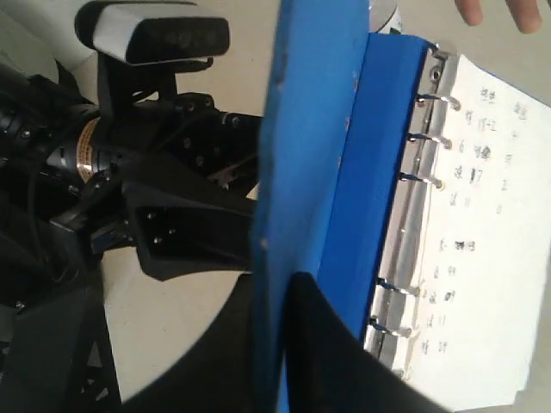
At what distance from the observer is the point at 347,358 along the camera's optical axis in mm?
73

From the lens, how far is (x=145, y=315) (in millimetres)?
455

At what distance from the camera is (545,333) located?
0.961 ft

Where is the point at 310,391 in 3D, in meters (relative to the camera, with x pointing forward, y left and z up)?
(0.067, -0.006, -0.031)

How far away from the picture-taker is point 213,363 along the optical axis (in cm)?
7.3

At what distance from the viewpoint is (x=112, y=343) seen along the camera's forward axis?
0.456m

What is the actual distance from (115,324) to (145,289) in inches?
1.90

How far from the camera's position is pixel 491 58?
0.439 metres

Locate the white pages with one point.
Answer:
(482, 242)

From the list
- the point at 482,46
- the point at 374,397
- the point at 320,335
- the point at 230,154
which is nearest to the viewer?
the point at 374,397

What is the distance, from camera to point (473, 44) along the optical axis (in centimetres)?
45.9

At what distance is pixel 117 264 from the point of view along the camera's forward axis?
0.515 m

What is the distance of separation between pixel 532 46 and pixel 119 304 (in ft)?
1.678

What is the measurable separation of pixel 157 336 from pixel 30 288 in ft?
0.730

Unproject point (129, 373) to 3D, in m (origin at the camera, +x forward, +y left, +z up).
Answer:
(0.425, 0.144, -0.184)

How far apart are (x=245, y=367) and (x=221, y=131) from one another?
7.38 inches

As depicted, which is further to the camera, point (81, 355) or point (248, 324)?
point (81, 355)

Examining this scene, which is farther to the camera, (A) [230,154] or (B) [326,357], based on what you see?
(A) [230,154]

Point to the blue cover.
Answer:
[310,128]
